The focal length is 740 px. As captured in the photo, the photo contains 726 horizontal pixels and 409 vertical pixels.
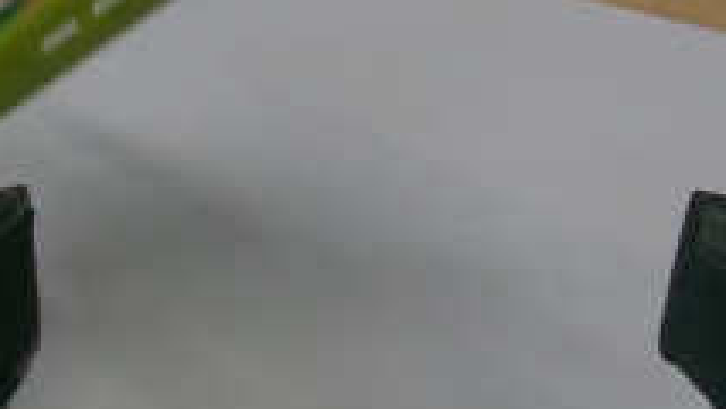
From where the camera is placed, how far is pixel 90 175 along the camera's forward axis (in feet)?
1.113

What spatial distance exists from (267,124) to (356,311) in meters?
0.128

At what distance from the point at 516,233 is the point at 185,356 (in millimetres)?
133

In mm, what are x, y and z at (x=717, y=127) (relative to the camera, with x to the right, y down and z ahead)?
(150, -33, 334)

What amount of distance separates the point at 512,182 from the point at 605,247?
4.8 centimetres

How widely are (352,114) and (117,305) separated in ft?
0.485

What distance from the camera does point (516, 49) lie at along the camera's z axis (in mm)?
394

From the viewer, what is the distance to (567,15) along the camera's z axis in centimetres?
41.7

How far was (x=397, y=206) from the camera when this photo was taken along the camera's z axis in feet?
1.013

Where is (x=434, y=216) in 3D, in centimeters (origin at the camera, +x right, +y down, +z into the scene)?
(2.8, 0.5, 30.3)

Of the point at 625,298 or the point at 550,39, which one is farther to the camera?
the point at 550,39

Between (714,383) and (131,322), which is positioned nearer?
(714,383)

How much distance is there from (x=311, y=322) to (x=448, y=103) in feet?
0.473

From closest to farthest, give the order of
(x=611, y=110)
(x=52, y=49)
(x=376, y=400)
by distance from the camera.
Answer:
1. (x=52, y=49)
2. (x=376, y=400)
3. (x=611, y=110)

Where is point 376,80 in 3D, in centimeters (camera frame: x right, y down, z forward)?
(0.6, -6.4, 38.3)

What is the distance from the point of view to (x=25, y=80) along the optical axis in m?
0.135

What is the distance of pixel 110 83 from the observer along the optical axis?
15.85 inches

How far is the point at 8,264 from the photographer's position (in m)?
0.079

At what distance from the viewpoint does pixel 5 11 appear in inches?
5.62

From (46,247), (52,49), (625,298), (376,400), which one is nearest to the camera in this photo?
(52,49)

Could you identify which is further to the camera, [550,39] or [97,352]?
[550,39]

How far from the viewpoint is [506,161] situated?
327mm

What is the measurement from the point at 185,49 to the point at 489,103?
18.1 centimetres
